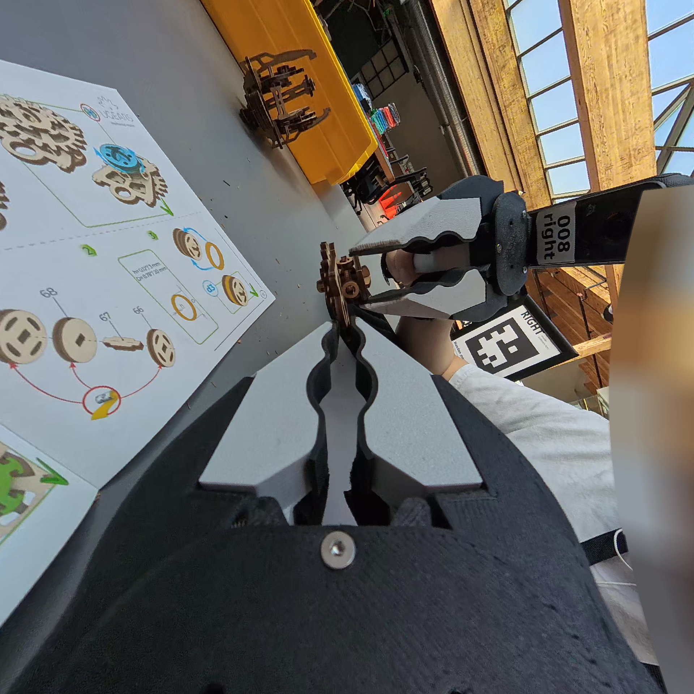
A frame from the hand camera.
* **point (115, 294) distance to camera:** 11 centimetres.
* **depth of point (419, 622):** 4 centimetres.
* **point (631, 157) depth estimate:** 340 centimetres.
* **3D distance between point (115, 294) and point (419, 622):** 14 centimetres.
* **less depth (point (254, 47) vs point (600, 108)):** Point (254, 47).
